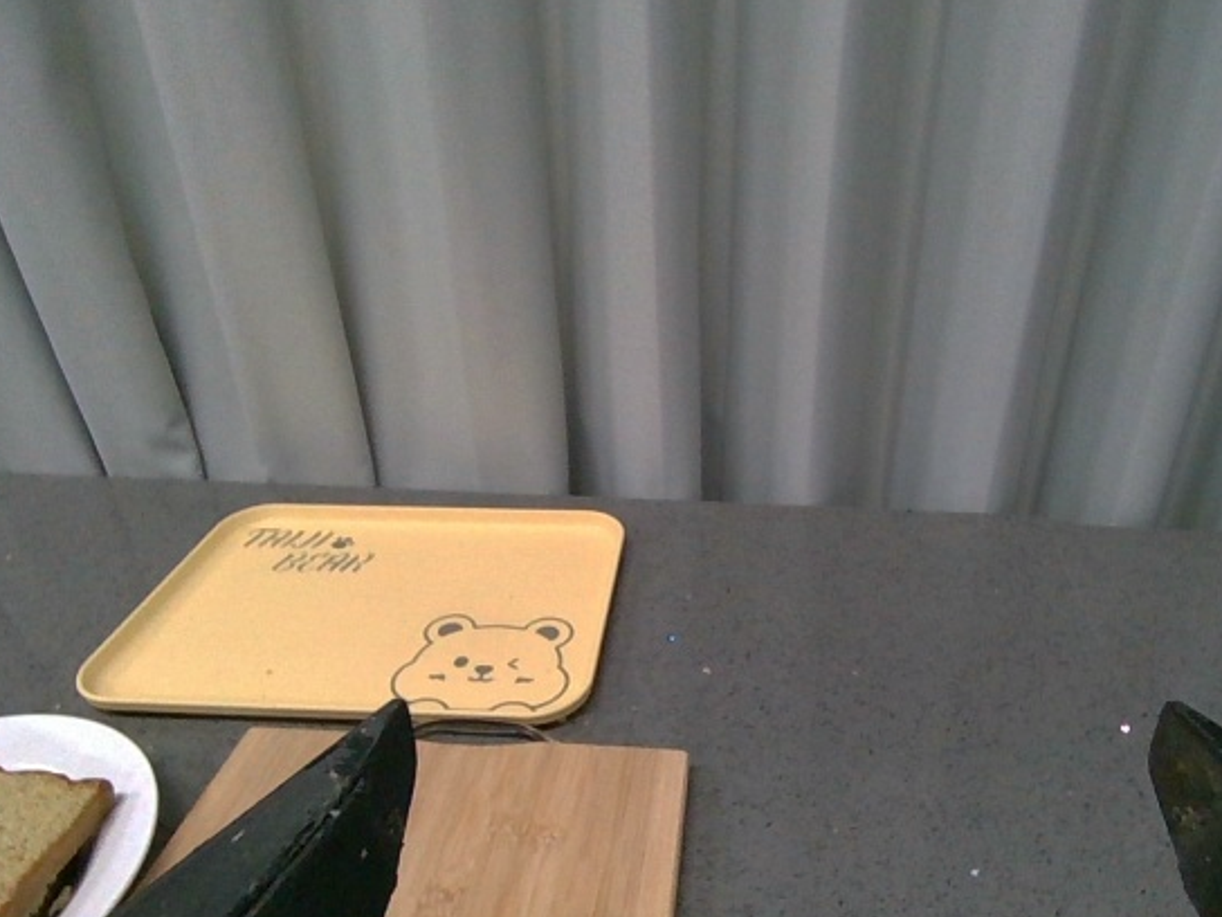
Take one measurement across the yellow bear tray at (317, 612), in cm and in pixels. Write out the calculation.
Physical size: about 30.8 cm
Opposite edges: (139, 606), (604, 617)
Size in pixels = sqrt((604 - 139)^2 + (617 - 606)^2) = 465 px
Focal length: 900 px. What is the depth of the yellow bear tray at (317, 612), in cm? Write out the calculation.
Distance = focal length * physical size / size in pixels = 900 * 30.8 / 465 = 59.6 cm
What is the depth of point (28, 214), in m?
0.620
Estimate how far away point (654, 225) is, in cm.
62.1
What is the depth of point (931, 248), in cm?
64.9
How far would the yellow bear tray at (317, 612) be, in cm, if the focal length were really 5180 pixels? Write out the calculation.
Distance = focal length * physical size / size in pixels = 5180 * 30.8 / 465 = 343.1 cm
